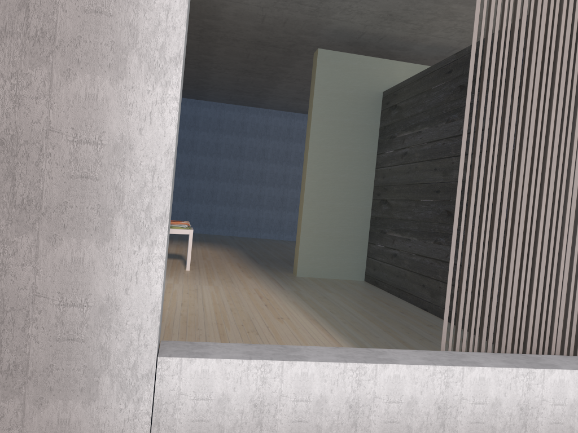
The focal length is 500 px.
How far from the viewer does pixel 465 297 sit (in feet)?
11.9

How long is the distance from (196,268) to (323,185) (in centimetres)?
166

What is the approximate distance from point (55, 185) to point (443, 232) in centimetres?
319

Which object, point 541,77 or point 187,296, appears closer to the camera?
point 541,77

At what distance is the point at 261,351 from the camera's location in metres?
1.76

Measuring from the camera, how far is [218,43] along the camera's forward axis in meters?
6.46

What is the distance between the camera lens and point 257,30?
581 centimetres

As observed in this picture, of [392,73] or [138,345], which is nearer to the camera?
[138,345]

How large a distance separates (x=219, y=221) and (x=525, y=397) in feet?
29.6

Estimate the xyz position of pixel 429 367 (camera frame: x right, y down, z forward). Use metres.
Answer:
(0.50, 0.54, 1.78)

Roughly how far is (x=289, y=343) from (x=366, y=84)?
3.61m

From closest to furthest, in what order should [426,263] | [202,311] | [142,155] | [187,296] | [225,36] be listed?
[142,155], [202,311], [187,296], [426,263], [225,36]

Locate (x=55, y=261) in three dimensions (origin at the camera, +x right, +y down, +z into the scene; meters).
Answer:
(-0.71, 0.14, 1.52)

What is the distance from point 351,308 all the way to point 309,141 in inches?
85.2

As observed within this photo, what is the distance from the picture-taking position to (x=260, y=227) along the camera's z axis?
10738 mm

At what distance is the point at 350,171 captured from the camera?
5.59 meters

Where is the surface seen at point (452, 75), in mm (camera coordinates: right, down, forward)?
(1345, -1160, 4105)

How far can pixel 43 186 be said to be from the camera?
4.93 feet

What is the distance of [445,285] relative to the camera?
12.9 ft

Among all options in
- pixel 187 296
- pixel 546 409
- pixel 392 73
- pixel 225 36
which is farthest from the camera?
pixel 225 36

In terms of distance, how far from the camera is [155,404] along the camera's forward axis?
5.25 ft

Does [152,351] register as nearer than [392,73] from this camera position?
Yes

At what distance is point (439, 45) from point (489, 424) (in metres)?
4.86
